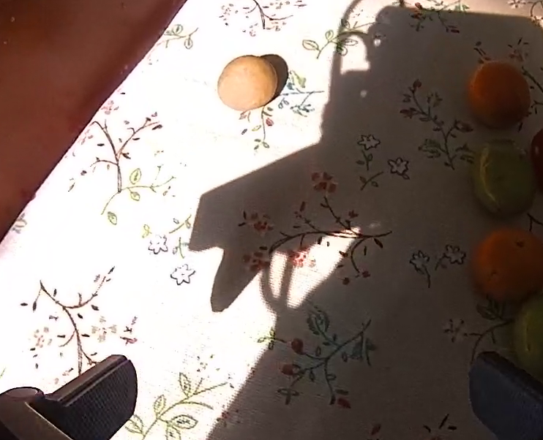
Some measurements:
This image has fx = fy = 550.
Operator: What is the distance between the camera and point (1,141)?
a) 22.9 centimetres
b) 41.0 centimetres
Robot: a
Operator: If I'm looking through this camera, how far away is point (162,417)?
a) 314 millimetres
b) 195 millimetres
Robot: b
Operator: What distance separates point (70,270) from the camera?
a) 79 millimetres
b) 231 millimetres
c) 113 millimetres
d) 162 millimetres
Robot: b
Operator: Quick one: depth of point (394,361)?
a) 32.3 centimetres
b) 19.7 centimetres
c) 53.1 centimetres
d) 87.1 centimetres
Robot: b
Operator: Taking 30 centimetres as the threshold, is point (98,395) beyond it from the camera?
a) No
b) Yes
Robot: a
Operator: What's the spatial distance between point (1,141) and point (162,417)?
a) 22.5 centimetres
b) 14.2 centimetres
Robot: b
